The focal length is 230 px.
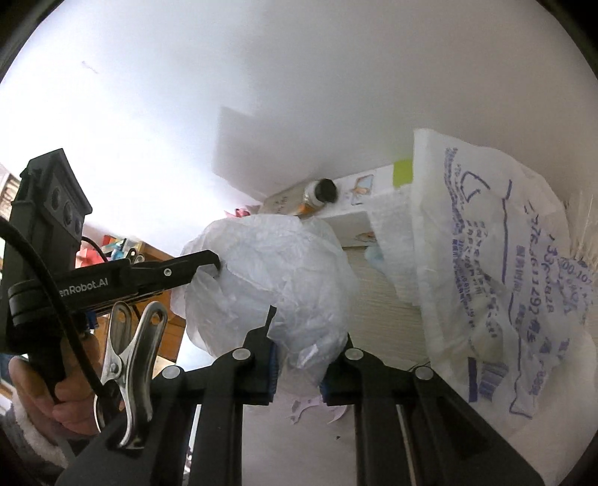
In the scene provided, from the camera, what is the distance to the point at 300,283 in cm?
10.6

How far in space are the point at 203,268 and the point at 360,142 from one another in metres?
0.15

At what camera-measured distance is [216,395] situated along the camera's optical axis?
0.06 m

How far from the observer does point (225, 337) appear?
0.443ft

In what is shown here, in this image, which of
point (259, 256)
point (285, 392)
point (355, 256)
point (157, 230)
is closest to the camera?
point (285, 392)

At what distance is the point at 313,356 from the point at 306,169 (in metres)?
0.16

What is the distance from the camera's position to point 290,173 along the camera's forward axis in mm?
209

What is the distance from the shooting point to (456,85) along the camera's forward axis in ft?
0.27

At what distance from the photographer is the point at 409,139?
0.13 m

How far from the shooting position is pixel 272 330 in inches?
3.77

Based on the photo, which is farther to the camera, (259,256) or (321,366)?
(259,256)

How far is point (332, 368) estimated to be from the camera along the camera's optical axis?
7.9cm

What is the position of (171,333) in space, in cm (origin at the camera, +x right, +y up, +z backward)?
(-108.7, -70.0, -165.4)

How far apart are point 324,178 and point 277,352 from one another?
0.481 ft

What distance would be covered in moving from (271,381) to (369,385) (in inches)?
1.32

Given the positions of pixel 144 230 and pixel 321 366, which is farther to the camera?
pixel 144 230

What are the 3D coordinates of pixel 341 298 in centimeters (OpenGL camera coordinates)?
(1.9, -2.1, -10.0)

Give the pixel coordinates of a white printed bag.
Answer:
[497,284]
